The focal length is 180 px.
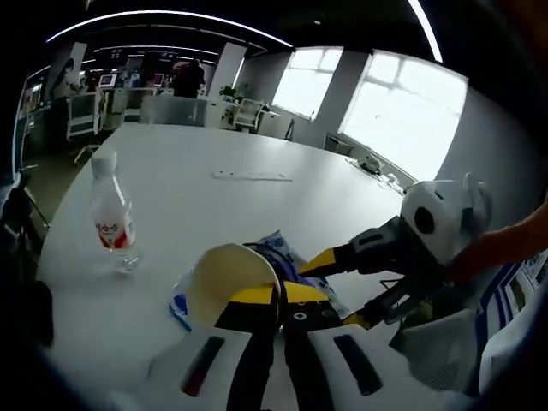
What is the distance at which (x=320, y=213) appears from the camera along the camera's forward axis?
52.9cm

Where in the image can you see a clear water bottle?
[114,224]

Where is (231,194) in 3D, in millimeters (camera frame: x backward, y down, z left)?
(-451, -24, 123)

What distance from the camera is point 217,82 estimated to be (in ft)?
14.460

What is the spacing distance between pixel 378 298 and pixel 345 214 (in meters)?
0.480

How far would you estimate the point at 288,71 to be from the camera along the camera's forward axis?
12.307 feet

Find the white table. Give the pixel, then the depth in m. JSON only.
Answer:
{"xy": [205, 205], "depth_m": 0.379}

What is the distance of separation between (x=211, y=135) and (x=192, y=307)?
2.881ft

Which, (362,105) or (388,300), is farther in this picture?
(362,105)

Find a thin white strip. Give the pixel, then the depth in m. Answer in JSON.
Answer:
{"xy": [251, 176], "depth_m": 0.573}

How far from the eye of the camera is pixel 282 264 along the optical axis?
0.950 ft

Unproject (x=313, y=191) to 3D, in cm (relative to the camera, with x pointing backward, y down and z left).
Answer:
(-65.0, -4.6, -12.3)

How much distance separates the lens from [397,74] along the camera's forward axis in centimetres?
182.2

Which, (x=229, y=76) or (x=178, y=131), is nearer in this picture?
(x=178, y=131)

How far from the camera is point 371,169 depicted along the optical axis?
1565mm

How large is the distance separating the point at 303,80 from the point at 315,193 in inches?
153.99

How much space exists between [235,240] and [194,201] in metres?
0.140

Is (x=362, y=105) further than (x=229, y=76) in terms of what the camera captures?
No

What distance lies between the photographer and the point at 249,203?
0.449 meters

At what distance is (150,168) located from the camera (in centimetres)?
41.5

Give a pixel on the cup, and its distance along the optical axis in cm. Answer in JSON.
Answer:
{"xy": [229, 272], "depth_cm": 10.7}
